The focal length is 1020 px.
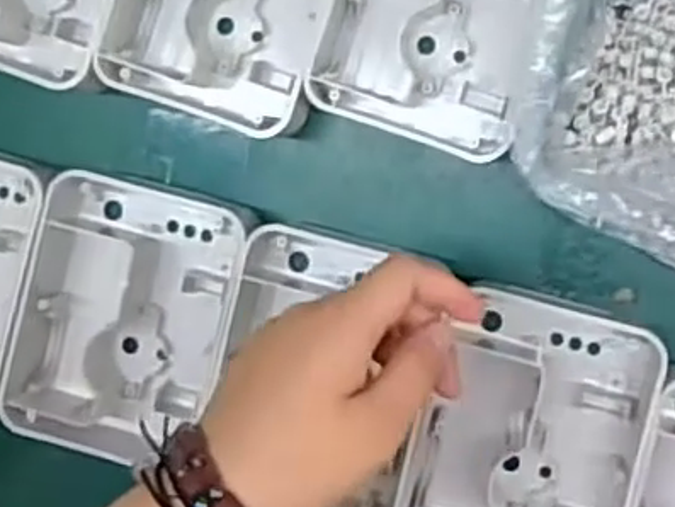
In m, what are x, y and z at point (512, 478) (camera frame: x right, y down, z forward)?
(0.085, 0.108, 0.495)

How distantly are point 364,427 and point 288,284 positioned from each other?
159 mm

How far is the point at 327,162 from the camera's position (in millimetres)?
501

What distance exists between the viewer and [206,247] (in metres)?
0.510

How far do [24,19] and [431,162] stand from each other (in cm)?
21.1

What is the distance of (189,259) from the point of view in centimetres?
50.7

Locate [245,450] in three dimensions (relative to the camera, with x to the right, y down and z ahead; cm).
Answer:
(-2.9, 6.4, 34.1)

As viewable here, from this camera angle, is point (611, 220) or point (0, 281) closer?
point (611, 220)

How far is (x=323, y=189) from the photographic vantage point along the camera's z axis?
1.655 ft

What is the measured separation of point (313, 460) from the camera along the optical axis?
1.125 ft

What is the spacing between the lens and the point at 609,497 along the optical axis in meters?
0.479

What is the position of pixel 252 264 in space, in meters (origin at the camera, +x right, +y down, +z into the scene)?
(-0.040, 0.005, 0.501)

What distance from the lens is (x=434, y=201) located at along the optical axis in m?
0.499

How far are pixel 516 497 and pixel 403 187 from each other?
158 mm

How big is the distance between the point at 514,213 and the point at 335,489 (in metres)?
0.190

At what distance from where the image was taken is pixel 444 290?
14.90 inches

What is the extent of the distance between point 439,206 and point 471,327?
6.1 centimetres

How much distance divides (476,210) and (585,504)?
0.148 m

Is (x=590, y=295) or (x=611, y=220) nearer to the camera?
(x=611, y=220)

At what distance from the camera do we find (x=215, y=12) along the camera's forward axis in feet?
1.616
